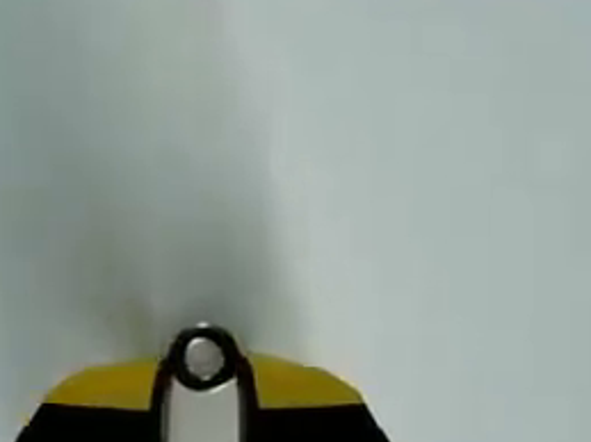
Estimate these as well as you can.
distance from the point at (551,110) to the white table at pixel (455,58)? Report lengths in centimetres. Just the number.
4.5
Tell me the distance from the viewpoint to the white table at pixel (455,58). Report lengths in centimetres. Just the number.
15.2
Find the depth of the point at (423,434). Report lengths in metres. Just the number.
0.142
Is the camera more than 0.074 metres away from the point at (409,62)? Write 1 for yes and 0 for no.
1
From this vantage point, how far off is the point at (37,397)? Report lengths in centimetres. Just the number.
11.8
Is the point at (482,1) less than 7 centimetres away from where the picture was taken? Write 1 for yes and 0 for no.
0
